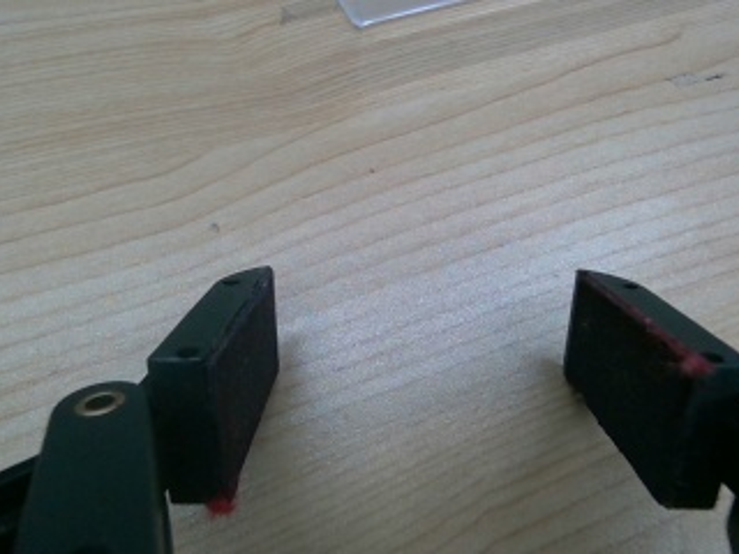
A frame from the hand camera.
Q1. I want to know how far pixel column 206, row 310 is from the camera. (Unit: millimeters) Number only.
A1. 85

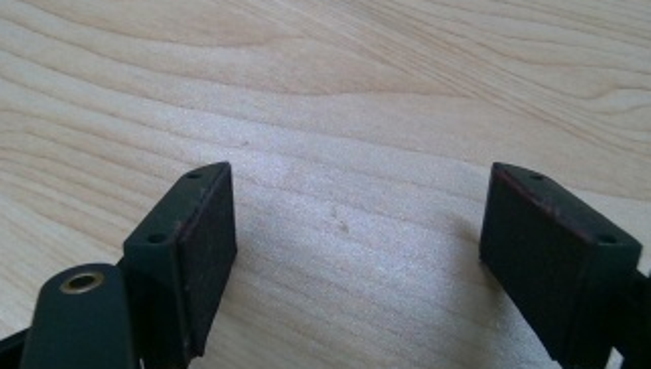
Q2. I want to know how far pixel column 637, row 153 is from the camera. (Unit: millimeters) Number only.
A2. 122

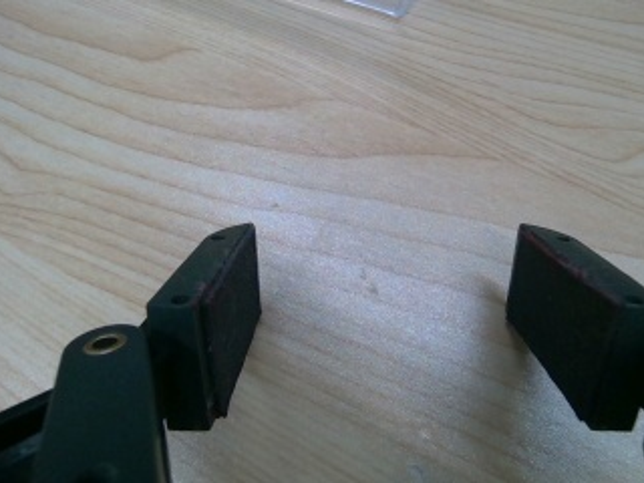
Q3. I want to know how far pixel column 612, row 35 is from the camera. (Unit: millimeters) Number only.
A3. 152

